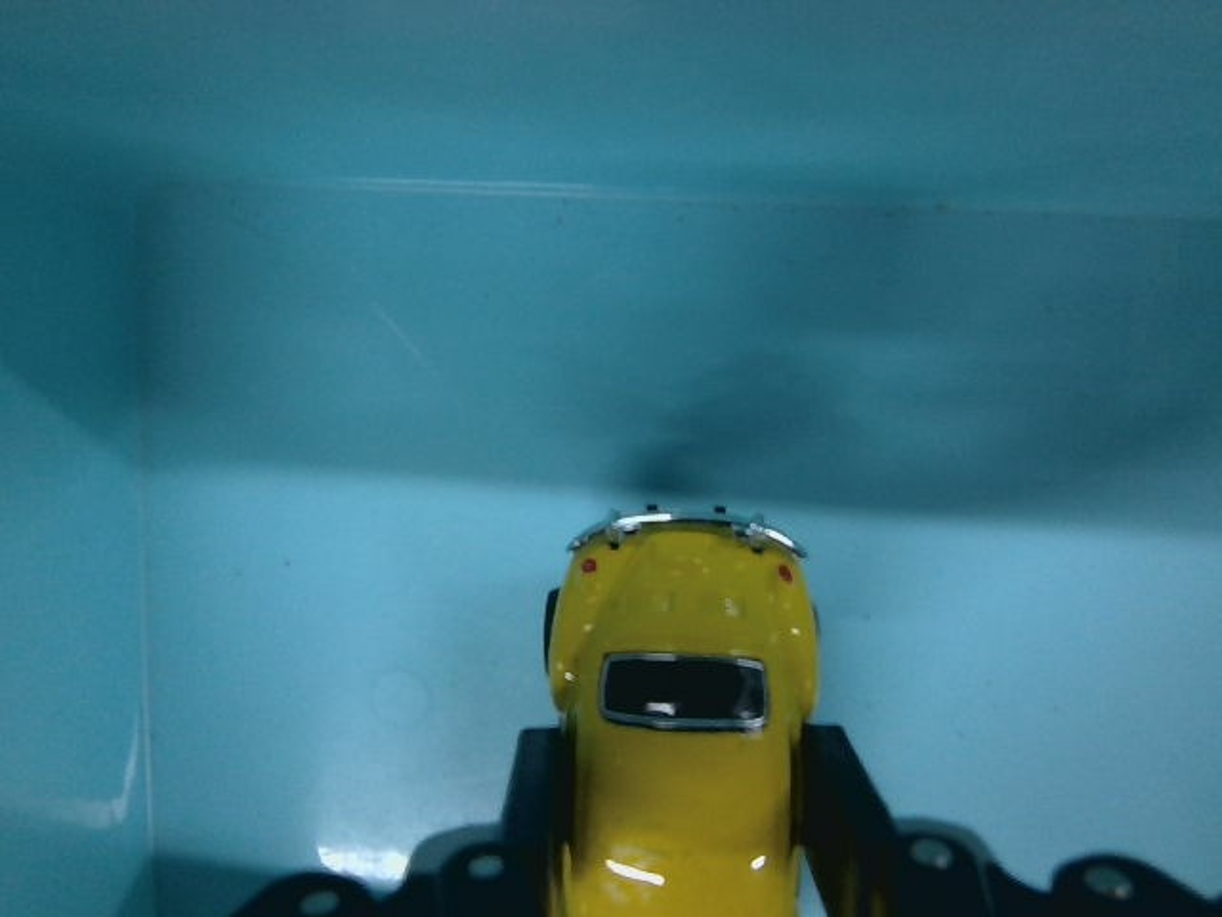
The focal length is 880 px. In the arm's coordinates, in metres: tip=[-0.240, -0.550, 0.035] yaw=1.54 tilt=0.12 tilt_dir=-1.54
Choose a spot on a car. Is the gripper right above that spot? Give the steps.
Car: pixel (684, 707)
Where the gripper would land: (682, 784)
Gap right in the image: about 0.002 m
Gap up in the image: about 0.023 m
Image right, in the arm's axes = (cos(yaw), sin(yaw)) = (cos(1.54), sin(1.54)) = (0.031, 1.000)
Image up, in the arm's axes = (-sin(yaw), cos(yaw)) = (-1.000, 0.031)
Move = gap right * image right + gap up * image up = 0.002 * (0.031, 1.000) + 0.023 * (-1.000, 0.031) = (-0.023, 0.003) m
Goal = tip + move = (-0.240, -0.550) + (-0.023, 0.003) = (-0.263, -0.547) m
Distance to move = sqrt((-0.023)^2 + 0.003^2) = 0.023 m
Lined up (within 0.02 m)? 0.023 >= 0.02, so no
